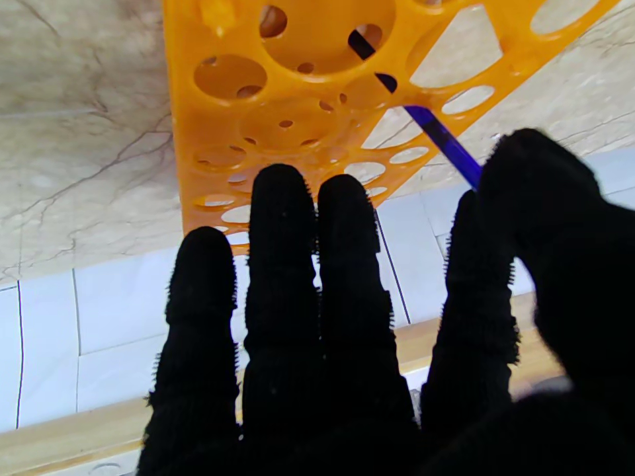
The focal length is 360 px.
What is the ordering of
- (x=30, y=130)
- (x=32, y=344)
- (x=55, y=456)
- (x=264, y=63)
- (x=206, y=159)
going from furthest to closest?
1. (x=32, y=344)
2. (x=55, y=456)
3. (x=30, y=130)
4. (x=206, y=159)
5. (x=264, y=63)

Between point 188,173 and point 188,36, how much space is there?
6.1cm

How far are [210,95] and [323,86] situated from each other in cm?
2.8

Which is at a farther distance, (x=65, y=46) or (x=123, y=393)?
(x=123, y=393)

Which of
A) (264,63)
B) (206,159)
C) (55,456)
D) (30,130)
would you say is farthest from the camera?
(55,456)

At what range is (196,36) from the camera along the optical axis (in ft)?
0.24

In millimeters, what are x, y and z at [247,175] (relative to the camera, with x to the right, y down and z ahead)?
(-26, -24, 139)

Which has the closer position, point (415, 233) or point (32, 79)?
point (32, 79)

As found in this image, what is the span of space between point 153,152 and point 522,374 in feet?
1.12

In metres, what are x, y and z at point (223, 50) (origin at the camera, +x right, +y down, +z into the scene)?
(-0.019, -0.039, 0.077)

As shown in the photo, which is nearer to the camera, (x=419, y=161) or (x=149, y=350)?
(x=419, y=161)

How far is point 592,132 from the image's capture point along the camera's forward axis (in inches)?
11.19

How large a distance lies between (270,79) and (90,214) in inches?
8.97

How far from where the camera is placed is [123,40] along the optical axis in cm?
13.4

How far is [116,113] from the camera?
170 millimetres

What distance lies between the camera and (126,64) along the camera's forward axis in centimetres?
14.4

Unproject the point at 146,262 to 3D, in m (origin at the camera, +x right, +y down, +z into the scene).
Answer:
(-0.162, 0.023, 0.363)

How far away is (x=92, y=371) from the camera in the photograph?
0.34m

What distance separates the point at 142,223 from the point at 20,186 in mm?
87

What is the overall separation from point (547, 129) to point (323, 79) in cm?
24.8

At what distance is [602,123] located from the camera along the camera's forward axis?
271mm

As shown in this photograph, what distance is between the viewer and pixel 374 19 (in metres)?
0.12

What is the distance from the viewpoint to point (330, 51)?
0.14m
